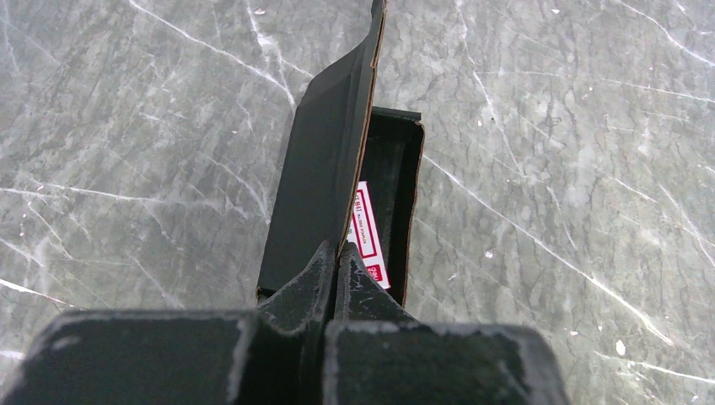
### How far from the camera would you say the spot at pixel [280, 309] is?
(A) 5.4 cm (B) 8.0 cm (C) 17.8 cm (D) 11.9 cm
(B) 8.0 cm

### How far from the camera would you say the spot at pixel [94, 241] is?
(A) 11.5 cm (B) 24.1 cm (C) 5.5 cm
(B) 24.1 cm

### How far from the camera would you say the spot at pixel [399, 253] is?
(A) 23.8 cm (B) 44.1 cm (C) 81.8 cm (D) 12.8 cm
(A) 23.8 cm

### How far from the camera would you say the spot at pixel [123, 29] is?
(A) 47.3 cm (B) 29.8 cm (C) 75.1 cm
(B) 29.8 cm

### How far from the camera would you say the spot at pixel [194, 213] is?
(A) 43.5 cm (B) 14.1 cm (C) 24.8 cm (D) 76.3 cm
(C) 24.8 cm

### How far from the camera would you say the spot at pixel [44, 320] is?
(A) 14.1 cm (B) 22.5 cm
(B) 22.5 cm

